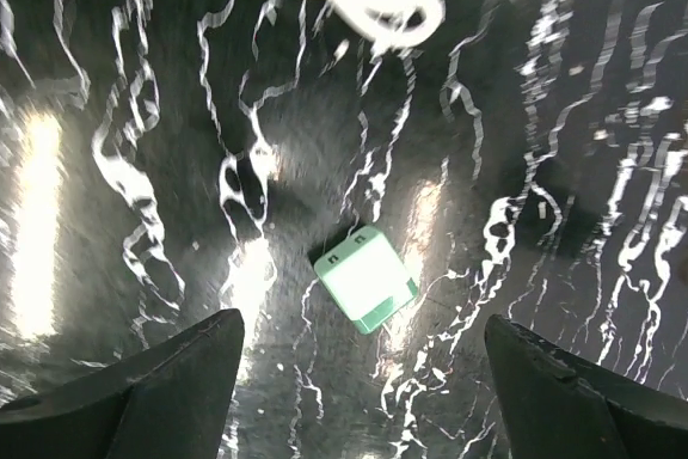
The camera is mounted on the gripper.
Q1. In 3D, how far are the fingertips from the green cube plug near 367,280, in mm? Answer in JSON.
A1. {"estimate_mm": 98}

